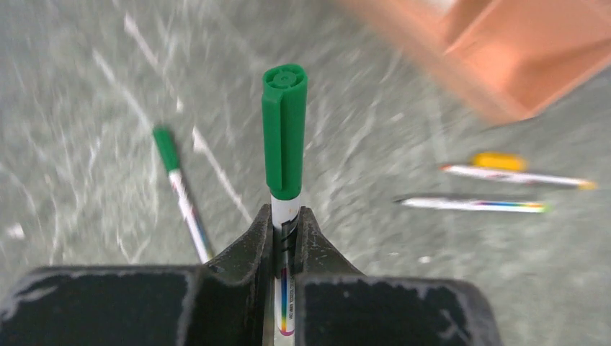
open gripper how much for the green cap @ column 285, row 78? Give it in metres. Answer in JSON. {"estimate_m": 0.011}
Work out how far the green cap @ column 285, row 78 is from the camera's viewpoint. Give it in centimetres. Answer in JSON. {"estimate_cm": 7.8}
